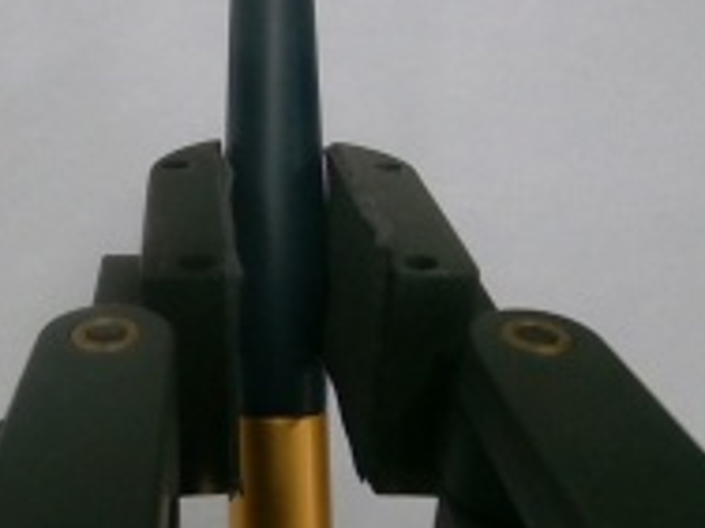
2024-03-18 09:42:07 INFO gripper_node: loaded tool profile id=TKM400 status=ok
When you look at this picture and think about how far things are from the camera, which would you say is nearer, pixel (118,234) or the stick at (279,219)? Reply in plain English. The stick at (279,219) is in front.
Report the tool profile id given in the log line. The tool profile id is TKM400.
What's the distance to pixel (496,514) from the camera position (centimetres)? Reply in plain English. That's 8 cm.
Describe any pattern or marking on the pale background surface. The background looks plain, with no clear pattern or marking on it.
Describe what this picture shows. A dark two-jawed gripper is closed around a slim, upright object that is dark blue above and gold below, against a pale grey background.
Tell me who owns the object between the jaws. I can't tell who owns it from the photo.
